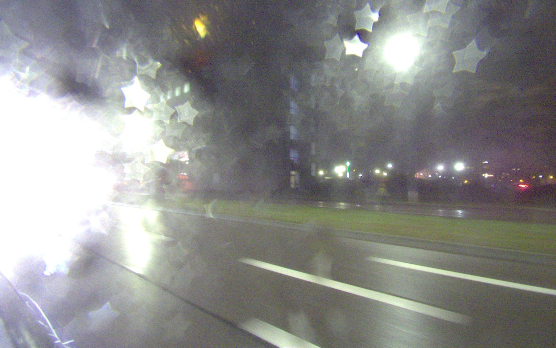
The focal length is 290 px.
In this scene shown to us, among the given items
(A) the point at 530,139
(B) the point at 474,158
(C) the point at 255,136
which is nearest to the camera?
(A) the point at 530,139

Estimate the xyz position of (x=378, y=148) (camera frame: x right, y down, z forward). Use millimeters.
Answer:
(8310, -1935, 22925)

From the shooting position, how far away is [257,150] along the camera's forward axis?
42.6m

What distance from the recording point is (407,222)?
8489 millimetres

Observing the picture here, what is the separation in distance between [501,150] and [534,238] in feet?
52.7

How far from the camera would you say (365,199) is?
2297cm

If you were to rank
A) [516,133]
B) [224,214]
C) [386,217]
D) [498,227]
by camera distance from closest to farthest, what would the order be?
[498,227] < [386,217] < [224,214] < [516,133]

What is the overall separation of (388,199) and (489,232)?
1859cm

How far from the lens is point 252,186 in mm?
41895

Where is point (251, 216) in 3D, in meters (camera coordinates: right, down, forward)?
(-0.75, 1.43, 9.70)

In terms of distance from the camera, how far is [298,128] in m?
50.6

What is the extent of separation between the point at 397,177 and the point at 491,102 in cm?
3687

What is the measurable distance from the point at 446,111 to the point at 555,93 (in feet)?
17.8

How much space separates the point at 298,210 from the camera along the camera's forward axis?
11.9 meters

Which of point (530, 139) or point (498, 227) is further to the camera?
point (530, 139)

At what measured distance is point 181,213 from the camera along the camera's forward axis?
12142 millimetres

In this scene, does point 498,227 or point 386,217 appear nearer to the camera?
point 498,227

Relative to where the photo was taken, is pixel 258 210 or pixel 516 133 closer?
pixel 258 210

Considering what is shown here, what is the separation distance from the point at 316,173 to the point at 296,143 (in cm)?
822

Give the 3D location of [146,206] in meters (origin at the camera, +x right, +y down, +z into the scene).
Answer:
(-6.38, 1.61, 14.44)

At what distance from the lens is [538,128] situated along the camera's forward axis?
619 inches

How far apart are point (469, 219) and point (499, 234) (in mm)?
3132

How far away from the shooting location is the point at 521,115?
17190 mm
